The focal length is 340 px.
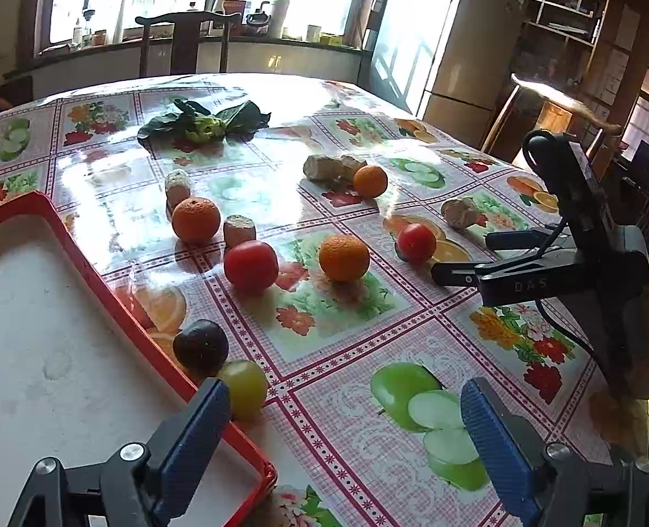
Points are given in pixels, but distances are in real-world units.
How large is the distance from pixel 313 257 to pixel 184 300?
0.10 metres

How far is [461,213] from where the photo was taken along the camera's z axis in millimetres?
323

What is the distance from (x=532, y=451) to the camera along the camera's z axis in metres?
0.06

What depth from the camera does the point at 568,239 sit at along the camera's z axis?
0.20 m

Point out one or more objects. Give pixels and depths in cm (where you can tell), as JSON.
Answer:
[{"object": "wooden chair", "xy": [190, 39], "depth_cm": 115.4}, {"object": "red-rimmed white tray", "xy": [32, 336]}, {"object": "dark grape", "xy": [200, 346], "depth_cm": 15.3}, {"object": "green grape", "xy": [244, 389], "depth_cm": 14.1}]

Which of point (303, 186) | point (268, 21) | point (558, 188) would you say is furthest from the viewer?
point (268, 21)

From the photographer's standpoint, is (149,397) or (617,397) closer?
(149,397)

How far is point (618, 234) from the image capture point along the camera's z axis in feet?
0.53

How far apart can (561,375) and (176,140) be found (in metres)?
0.47

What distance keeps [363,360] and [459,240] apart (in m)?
0.19

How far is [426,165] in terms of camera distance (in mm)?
448

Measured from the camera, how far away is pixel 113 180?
294 millimetres

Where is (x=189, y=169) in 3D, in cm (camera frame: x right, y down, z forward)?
(-14.3, -10.1, 33.1)

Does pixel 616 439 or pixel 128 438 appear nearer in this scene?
pixel 128 438

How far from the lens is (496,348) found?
21.1 centimetres

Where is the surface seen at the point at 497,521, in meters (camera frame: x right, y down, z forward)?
(0.083, 0.125, 0.114)

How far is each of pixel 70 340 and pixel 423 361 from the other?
21.3 centimetres

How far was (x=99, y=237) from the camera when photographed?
0.23 meters
